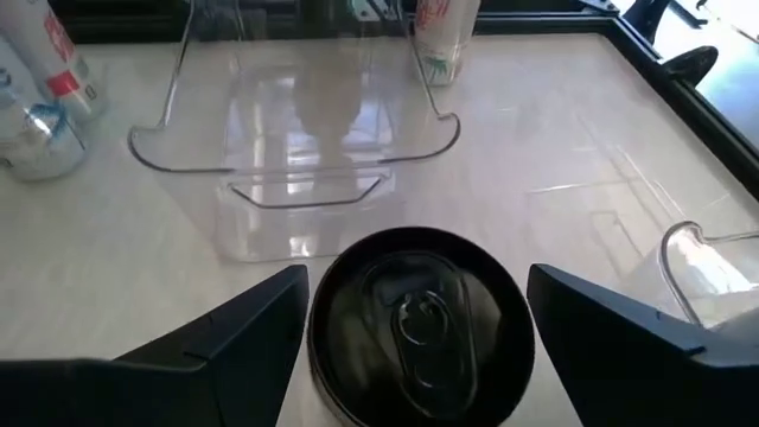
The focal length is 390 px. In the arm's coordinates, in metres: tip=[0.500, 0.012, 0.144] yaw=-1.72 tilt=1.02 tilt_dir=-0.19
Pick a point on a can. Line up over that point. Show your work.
Can: at (454, 24)
Spot straight below the gripper: (388, 400)
Error right in the image ~ 0.056 m
Error up in the image ~ 0.298 m
Image right, in the arm's axes = (cos(yaw), sin(yaw)) = (cos(-1.72), sin(-1.72)) = (-0.149, -0.989)
Image up, in the arm's axes = (-sin(yaw), cos(yaw)) = (0.989, -0.149)
Move = error right * image right + error up * image up = 0.056 * (-0.149, -0.989) + 0.298 * (0.989, -0.149) = (0.286, -0.100) m
Goal = tip + move = (0.500, 0.012) + (0.286, -0.100) = (0.786, -0.088) m
Length of the move = sqrt(0.286**2 + (-0.100)**2) = 0.303 m
Lined up before moving (within 0.02 m)? 0.303 >= 0.02, so no
